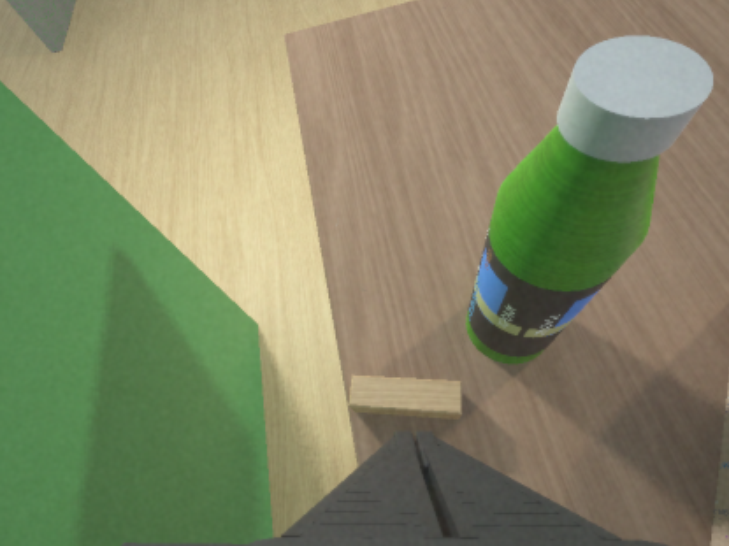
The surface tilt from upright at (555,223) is 21°.
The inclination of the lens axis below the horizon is 59°.
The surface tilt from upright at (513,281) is 0°.
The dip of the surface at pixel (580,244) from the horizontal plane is 69°.
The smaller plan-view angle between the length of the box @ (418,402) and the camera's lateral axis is 6°.
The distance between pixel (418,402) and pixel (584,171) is 0.136 m.
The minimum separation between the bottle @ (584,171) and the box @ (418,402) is 0.027 m.
